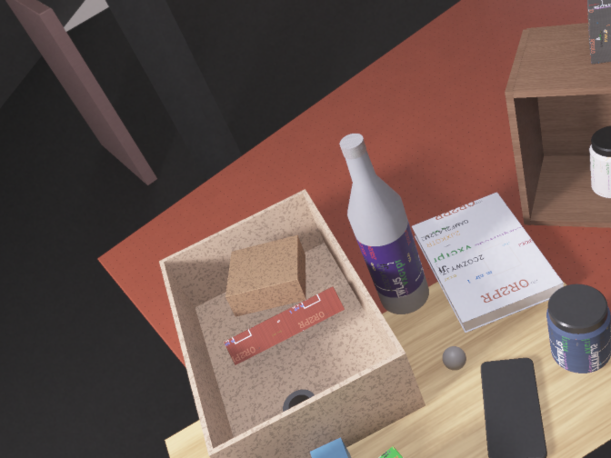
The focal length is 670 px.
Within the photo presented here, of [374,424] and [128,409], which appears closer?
[374,424]

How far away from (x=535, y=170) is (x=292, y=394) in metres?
0.518

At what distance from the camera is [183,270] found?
3.578ft

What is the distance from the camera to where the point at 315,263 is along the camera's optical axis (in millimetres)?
1125

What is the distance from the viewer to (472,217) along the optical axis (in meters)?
1.052

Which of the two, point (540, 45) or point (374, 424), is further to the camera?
point (540, 45)

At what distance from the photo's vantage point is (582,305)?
30.93 inches

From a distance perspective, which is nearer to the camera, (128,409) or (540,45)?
(540,45)

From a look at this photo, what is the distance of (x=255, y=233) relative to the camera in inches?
43.15

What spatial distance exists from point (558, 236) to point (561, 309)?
0.784 ft

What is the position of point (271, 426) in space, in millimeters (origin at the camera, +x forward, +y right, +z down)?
(790, -40, 233)

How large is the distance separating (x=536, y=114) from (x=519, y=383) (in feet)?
1.443

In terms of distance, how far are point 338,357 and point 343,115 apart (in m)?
0.627

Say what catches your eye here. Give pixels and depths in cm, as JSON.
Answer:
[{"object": "jar", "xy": [579, 328], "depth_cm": 76.7}, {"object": "book", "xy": [485, 262], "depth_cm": 97.9}, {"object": "phone", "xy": [512, 410], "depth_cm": 81.8}, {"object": "box", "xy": [284, 325], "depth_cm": 94.0}]

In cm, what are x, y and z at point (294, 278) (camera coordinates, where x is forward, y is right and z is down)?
(96.2, -1.6, 7.1)

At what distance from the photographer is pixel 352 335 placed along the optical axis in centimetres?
99.0

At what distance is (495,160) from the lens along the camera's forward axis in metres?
1.169

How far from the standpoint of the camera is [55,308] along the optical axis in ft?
8.572
